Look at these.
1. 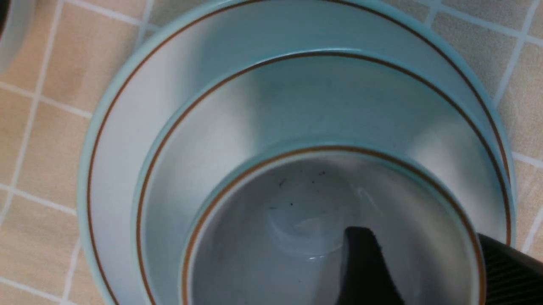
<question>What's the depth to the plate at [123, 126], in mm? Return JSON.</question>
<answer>{"value_mm": 156}</answer>
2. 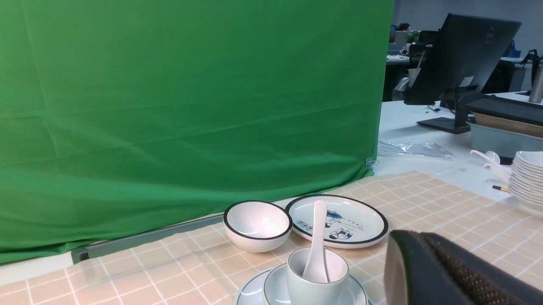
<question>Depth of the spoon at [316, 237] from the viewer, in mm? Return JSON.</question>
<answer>{"value_mm": 481}</answer>
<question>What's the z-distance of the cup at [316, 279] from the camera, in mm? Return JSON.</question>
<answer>{"value_mm": 471}</answer>
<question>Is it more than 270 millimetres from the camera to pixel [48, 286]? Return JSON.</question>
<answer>{"value": true}</answer>
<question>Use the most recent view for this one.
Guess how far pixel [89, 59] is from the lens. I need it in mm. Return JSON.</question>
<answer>{"value_mm": 550}</answer>
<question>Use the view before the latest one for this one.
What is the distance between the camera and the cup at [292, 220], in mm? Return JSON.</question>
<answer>{"value_mm": 163}</answer>
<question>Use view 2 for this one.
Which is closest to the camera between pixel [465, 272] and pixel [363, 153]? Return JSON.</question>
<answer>{"value": "pixel [465, 272]"}</answer>
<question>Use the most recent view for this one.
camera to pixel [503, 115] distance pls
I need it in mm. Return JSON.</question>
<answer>{"value_mm": 1170}</answer>
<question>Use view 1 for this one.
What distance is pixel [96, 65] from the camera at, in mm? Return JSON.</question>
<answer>{"value_mm": 168}</answer>
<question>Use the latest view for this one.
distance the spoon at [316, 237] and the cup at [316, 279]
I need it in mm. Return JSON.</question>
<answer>{"value_mm": 51}</answer>
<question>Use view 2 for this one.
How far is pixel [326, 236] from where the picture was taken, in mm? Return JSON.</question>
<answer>{"value_mm": 680}</answer>
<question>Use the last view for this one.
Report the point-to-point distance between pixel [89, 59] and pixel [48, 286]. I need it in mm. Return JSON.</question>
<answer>{"value_mm": 319}</answer>
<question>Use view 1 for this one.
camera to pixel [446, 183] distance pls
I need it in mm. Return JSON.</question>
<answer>{"value_mm": 155}</answer>
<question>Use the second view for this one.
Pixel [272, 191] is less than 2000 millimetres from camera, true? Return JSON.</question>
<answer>{"value": true}</answer>
